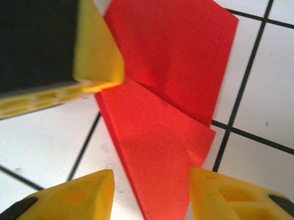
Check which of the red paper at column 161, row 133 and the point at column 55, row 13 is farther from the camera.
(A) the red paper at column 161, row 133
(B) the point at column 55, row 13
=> A
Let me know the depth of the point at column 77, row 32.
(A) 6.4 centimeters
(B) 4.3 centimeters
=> A
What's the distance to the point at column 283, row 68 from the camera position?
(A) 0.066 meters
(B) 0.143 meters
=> B
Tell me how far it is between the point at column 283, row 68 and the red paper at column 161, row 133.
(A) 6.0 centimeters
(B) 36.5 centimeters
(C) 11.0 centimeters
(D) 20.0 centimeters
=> C
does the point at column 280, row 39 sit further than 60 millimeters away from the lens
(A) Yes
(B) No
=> A
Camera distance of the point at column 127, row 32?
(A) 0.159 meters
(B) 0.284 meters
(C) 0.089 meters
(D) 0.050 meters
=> A
